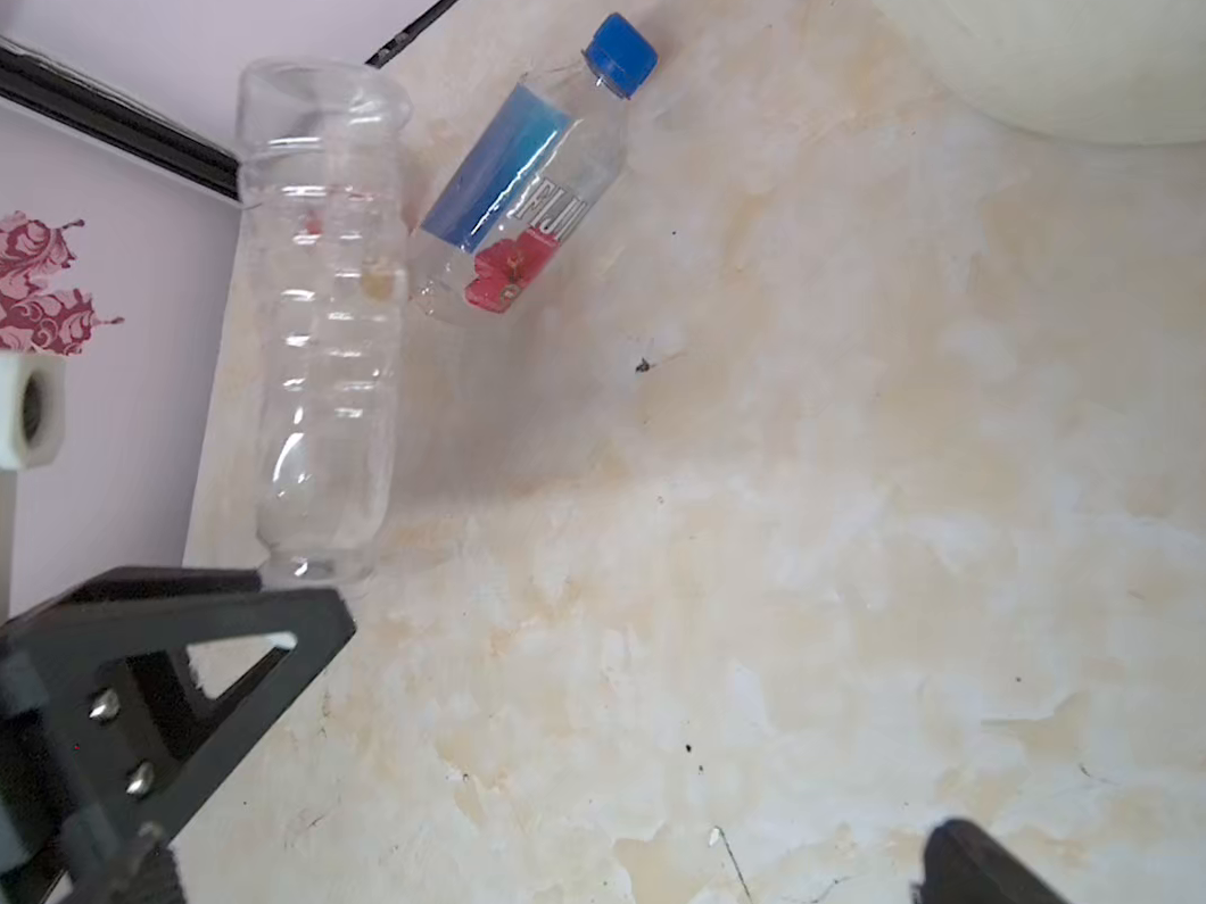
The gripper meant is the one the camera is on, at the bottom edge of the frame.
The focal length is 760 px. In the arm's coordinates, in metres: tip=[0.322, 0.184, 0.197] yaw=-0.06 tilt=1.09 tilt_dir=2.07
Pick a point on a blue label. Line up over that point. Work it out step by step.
Blue label: at (530, 121)
Where the gripper would land: (1028, 822)
Gap right in the picture ≈ -0.152 m
Gap up in the picture ≈ 0.297 m
Picture right, in the arm's axes = (cos(yaw), sin(yaw)) = (cos(-0.06), sin(-0.06)) = (0.998, -0.060)
Picture up, in the arm's axes = (-sin(yaw), cos(yaw)) = (0.060, 0.998)
Move = gap right × picture right + gap up × picture up = -0.152 × (0.998, -0.060) + 0.297 × (0.060, 0.998) = (-0.134, 0.306) m
New position = tip + move = (0.322, 0.184) + (-0.134, 0.306) = (0.188, 0.490) m
Distance to move = √((-0.134)² + 0.306²) = 0.334 m
Already lined up (within 0.02 m)? 0.334 ≥ 0.02, so no
